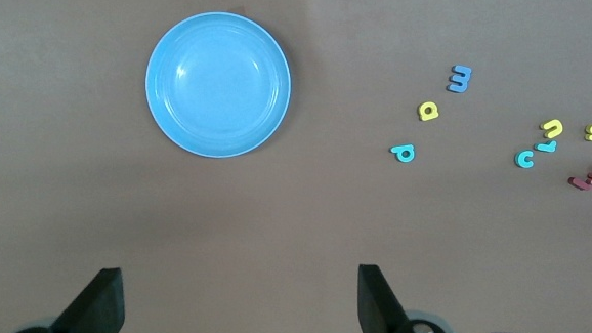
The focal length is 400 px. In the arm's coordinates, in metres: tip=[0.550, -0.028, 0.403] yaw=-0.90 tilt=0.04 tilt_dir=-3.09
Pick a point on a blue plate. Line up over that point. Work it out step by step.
Blue plate: at (217, 73)
Going straight down, the gripper lands at: (266, 135)
Offset right in the picture ≈ -0.067 m
Offset up in the picture ≈ 0.086 m
Picture right, in the arm's axes = (cos(yaw), sin(yaw)) = (cos(-0.90), sin(-0.90)) = (0.622, -0.783)
Picture up, in the arm's axes = (-sin(yaw), cos(yaw)) = (0.783, 0.622)
Move = offset right × picture right + offset up × picture up = -0.067 × (0.622, -0.783) + 0.086 × (0.783, 0.622) = (0.026, 0.106) m
Goal = tip + move = (0.550, -0.028) + (0.026, 0.106) = (0.576, 0.078) m
Distance to move = √(0.026² + 0.106²) = 0.109 m
Lined up to begin with (within 0.02 m)? 0.109 ≥ 0.02, so no
